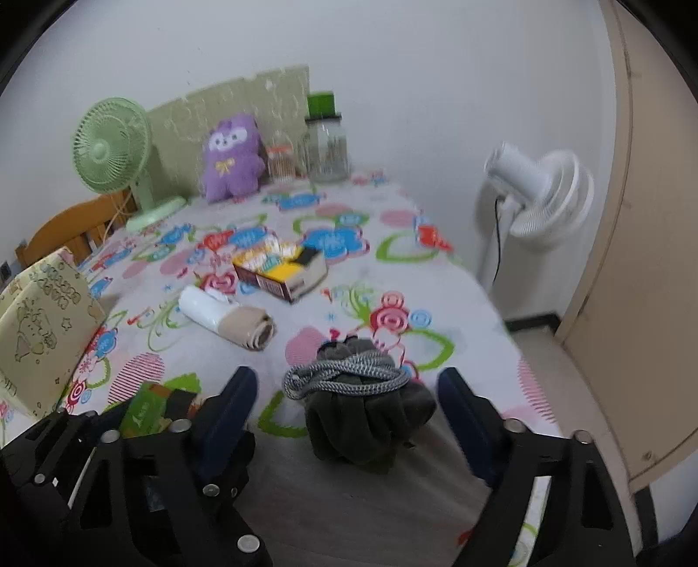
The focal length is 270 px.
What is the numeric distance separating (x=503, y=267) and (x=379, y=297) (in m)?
0.839

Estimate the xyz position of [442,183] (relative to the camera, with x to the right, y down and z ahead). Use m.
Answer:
(0.258, -0.314, 0.650)

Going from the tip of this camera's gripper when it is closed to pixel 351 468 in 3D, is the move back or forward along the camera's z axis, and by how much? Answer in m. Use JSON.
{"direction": "back", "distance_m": 0.019}

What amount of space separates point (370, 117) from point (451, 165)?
25.1cm

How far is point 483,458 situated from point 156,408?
0.153m

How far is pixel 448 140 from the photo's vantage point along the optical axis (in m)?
0.575

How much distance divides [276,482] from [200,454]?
5.8 centimetres

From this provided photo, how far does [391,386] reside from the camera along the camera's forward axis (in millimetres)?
103

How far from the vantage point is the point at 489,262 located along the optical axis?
666 mm

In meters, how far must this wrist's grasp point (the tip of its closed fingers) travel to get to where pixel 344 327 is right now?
0.061

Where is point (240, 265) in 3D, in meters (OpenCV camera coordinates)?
(-0.094, -0.030, 0.222)

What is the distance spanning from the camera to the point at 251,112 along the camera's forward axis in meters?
0.504

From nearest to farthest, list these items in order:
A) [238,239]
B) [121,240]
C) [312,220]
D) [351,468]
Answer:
[351,468]
[238,239]
[312,220]
[121,240]

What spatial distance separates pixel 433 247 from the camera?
0.270 meters

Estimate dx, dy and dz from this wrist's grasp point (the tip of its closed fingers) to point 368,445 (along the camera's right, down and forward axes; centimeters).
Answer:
(0.7, 2.1, -3.5)

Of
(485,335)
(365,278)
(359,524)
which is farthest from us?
(365,278)

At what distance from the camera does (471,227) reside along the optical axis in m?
0.736

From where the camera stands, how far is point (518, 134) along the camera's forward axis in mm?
548

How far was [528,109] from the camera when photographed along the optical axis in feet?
1.615

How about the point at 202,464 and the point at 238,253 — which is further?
the point at 238,253

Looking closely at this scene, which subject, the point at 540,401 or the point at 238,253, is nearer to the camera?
the point at 540,401

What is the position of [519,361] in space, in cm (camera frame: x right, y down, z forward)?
(11.4, 4.1, 14.8)

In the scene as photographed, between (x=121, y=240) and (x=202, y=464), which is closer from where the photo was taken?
(x=202, y=464)

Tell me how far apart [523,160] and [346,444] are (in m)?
0.645

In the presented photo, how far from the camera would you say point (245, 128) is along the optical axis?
1.566ft

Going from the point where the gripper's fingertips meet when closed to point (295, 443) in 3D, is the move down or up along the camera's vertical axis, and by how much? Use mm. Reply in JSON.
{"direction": "down", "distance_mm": 38}

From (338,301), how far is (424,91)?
61.7cm
